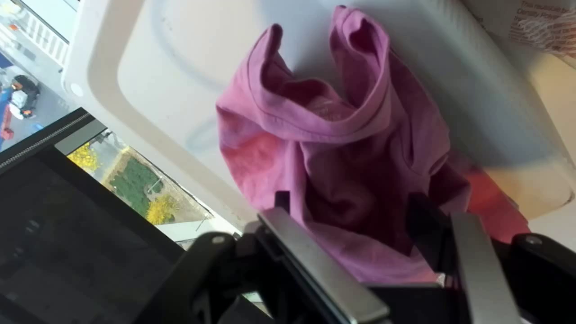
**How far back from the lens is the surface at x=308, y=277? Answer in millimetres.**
approx. 87 millimetres

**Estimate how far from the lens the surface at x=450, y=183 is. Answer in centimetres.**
approx. 20.2 centimetres

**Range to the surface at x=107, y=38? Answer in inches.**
approx. 10.3 inches

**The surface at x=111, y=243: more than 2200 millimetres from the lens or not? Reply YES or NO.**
NO

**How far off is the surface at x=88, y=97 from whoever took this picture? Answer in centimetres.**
approx. 30.8 centimetres

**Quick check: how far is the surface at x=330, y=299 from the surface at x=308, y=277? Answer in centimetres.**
approx. 1.1 centimetres

